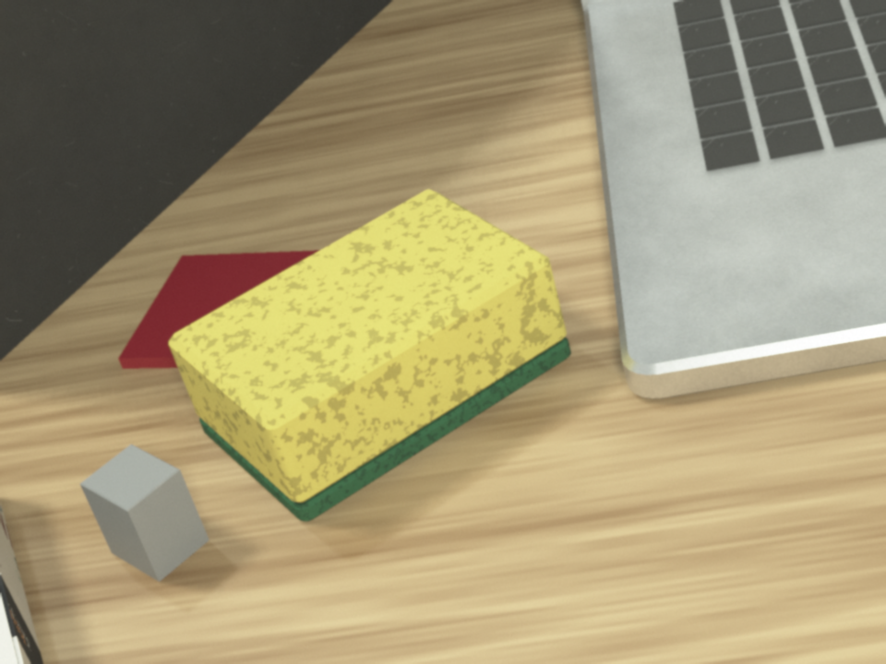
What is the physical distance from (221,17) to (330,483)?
223mm

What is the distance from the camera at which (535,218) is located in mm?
567

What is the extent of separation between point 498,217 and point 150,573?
170 millimetres

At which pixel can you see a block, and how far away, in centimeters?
(145, 512), 46.0 centimeters

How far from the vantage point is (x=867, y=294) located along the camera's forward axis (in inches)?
18.86

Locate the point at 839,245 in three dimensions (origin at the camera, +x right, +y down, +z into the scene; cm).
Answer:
(10.9, -2.4, 49.9)

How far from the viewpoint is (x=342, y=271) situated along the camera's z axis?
0.50 meters

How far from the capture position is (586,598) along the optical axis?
431mm

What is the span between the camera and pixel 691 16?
2.040ft

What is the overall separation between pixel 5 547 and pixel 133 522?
0.04 metres

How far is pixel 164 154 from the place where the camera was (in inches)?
24.41

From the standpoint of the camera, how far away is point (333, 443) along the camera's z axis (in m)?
0.47

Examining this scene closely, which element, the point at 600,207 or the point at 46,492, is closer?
the point at 46,492

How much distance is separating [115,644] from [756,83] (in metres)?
0.27

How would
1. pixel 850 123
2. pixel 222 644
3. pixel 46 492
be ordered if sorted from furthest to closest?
pixel 850 123 > pixel 46 492 > pixel 222 644

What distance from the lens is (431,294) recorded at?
19.07 inches

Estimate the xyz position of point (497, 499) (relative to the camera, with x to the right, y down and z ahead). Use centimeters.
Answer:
(1.4, 4.3, 46.6)

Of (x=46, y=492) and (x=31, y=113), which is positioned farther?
(x=31, y=113)
